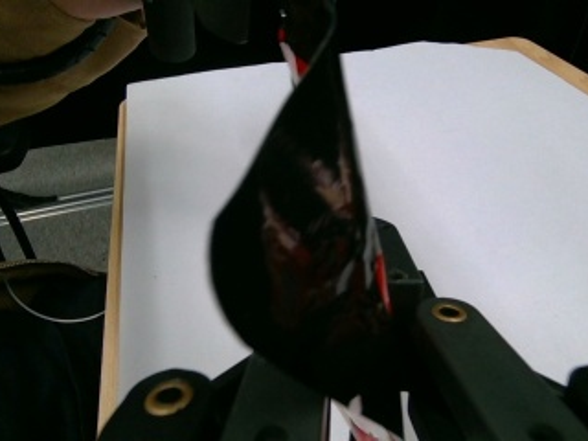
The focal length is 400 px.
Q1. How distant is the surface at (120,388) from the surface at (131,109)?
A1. 32.4 cm or so.

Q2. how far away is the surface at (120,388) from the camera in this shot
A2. It's 23.7 cm away.

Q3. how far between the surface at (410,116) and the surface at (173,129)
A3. It comes to 25.0 cm.

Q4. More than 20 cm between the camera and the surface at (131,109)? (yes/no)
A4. Yes

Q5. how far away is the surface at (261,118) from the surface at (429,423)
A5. Looks like 39.1 cm.

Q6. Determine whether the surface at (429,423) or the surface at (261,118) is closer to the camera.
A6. The surface at (429,423).

